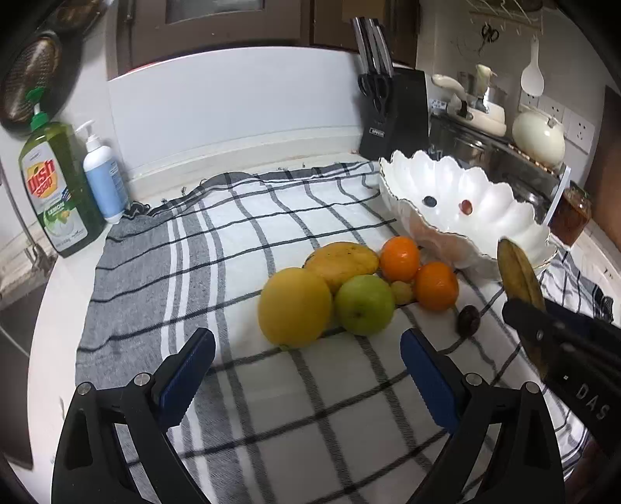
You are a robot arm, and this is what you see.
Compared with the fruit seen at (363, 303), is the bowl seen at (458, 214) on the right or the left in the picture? right
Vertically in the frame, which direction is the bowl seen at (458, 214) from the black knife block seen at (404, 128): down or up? down
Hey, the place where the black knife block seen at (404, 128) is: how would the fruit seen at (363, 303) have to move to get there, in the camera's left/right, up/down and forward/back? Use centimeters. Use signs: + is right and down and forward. (+16.1, -31.2, +24.3)
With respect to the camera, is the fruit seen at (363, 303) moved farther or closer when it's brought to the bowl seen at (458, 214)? farther
